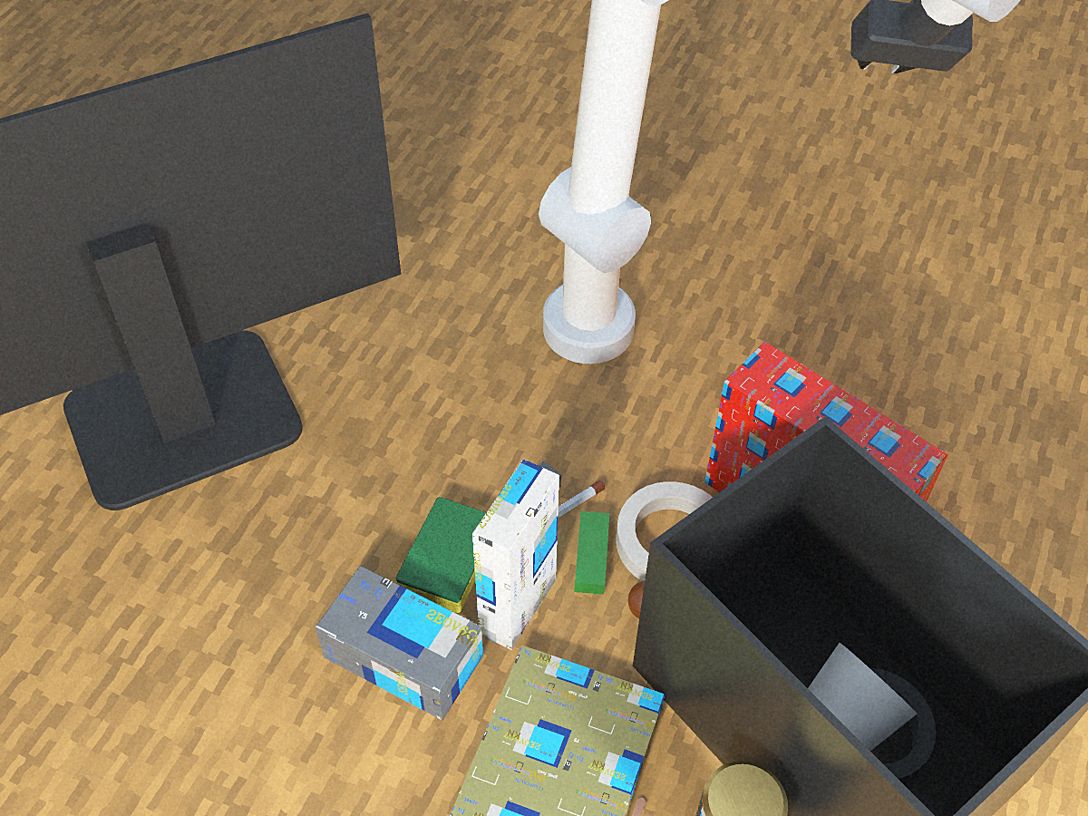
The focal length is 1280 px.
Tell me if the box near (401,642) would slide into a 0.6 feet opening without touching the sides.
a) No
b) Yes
b)
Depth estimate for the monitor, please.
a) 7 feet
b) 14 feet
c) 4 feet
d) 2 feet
c)
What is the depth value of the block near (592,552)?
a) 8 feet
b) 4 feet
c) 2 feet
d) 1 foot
b)
